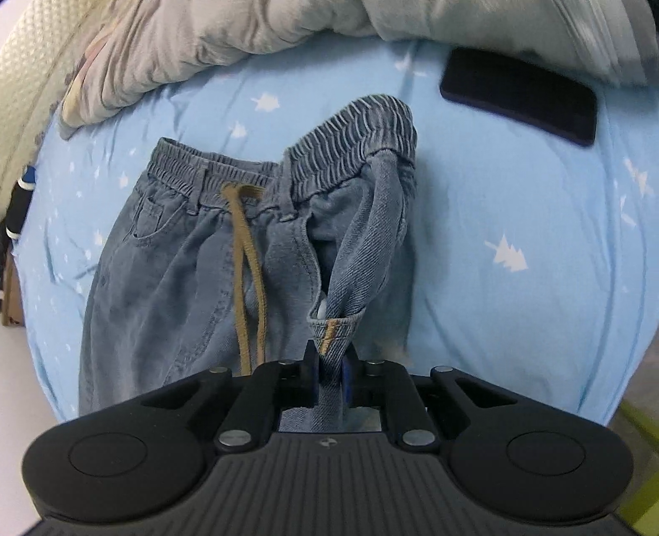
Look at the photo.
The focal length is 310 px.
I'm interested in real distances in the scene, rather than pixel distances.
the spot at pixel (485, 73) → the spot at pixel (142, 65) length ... 47.1 centimeters
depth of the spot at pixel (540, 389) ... 17.5 centimeters
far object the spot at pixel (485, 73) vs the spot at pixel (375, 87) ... the spot at pixel (375, 87)
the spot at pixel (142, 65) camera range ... 34.4 centimeters
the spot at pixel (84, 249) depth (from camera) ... 46.0 centimeters
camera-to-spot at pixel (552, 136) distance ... 19.2 centimeters
